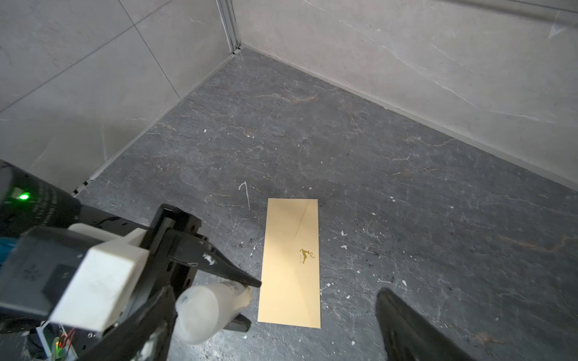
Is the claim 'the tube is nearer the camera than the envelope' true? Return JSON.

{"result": "yes"}

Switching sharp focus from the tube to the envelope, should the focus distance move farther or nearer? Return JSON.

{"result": "farther"}

